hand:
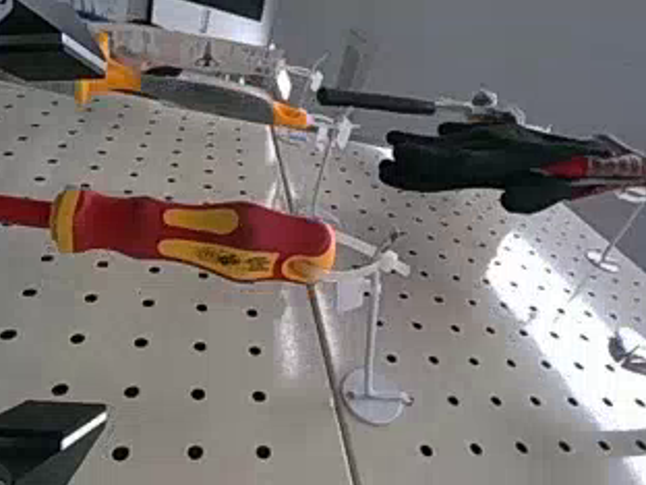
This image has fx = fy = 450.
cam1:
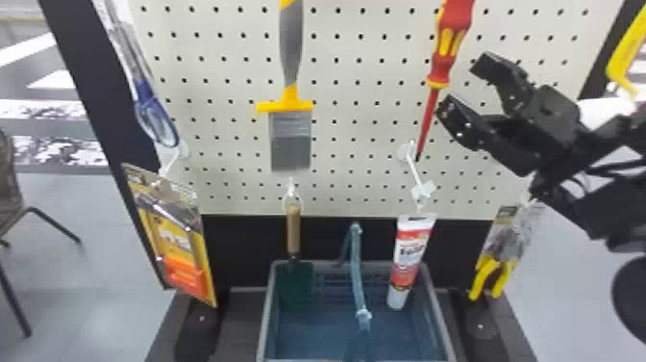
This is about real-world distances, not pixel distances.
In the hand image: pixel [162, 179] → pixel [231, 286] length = 140 millimetres
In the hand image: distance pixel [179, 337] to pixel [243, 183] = 196 millimetres
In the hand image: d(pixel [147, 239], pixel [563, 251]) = 453 millimetres
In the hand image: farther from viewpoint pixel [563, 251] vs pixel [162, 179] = pixel [563, 251]
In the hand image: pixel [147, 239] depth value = 157 millimetres
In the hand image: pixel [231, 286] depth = 283 millimetres
